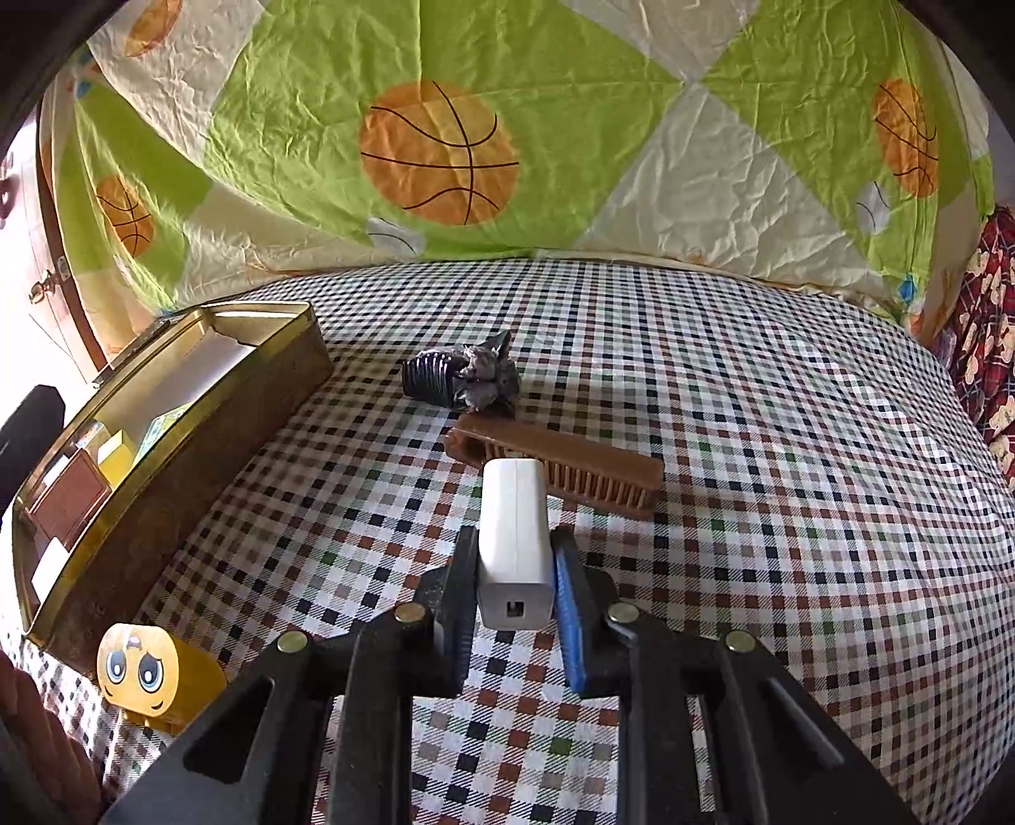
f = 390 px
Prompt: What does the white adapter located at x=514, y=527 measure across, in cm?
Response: 2.0 centimeters

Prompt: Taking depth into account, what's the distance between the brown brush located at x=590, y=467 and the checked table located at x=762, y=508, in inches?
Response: 3.6 inches

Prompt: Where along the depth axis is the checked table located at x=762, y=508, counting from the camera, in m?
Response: 0.156 meters

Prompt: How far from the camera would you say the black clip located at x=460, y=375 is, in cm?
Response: 16.3 centimeters

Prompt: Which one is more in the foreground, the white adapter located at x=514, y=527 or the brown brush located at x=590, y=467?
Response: the white adapter

